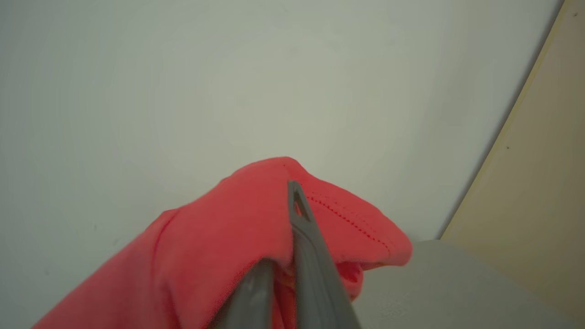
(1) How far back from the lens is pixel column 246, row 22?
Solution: 35.3 centimetres
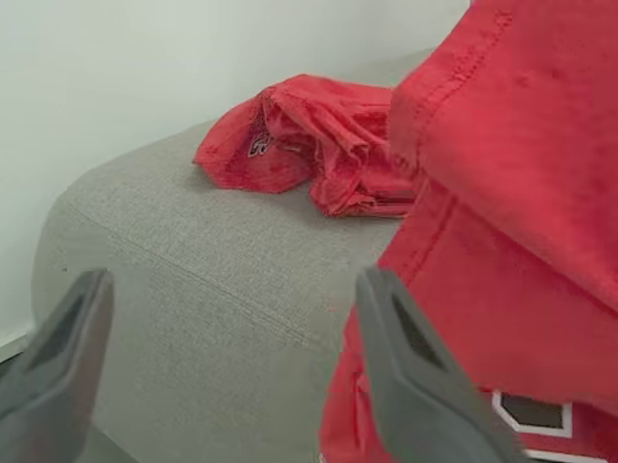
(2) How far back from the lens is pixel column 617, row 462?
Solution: 21.5 centimetres
